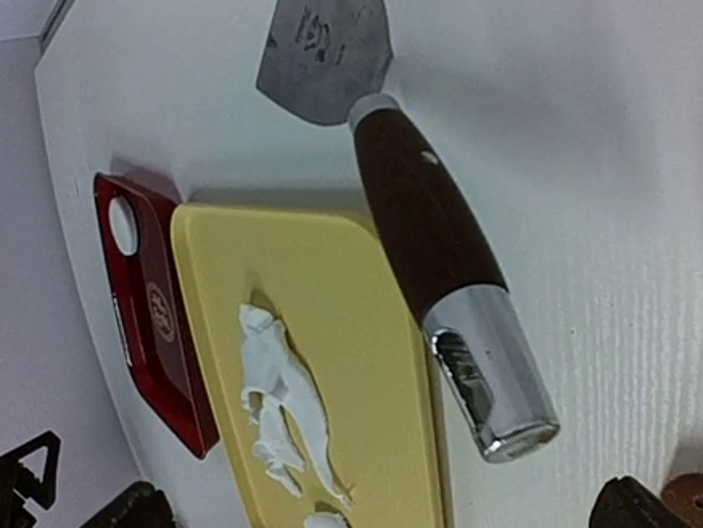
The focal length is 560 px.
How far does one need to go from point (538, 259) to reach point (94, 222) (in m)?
0.546

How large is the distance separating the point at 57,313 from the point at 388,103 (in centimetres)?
75.7

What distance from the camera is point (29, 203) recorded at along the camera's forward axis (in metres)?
0.736

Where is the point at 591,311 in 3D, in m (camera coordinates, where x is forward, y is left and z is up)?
(0.171, -0.079, -0.016)

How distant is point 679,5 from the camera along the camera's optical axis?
0.120 m

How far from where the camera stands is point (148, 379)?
55.6 cm

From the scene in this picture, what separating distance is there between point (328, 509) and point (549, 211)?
0.264 meters

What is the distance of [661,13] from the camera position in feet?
0.410

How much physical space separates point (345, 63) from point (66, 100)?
49.4 centimetres

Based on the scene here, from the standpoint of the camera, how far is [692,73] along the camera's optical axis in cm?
12.4

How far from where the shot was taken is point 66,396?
2.535 feet

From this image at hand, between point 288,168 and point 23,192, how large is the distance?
0.649 m

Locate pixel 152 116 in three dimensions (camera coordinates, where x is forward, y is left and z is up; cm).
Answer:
(38.8, 15.1, 10.8)

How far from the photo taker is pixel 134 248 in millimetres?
473

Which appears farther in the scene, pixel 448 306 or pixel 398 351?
pixel 398 351

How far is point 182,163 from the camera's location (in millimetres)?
365

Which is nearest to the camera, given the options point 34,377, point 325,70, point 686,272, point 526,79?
point 686,272

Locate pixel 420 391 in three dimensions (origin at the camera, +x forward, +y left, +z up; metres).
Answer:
(0.242, -0.030, -0.057)

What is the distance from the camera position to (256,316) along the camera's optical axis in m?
0.323

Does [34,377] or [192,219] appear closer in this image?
[192,219]

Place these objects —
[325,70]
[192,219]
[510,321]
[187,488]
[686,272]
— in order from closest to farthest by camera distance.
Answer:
[510,321]
[686,272]
[325,70]
[192,219]
[187,488]

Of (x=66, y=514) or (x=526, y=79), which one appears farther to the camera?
(x=66, y=514)

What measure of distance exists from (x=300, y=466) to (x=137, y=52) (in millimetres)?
323
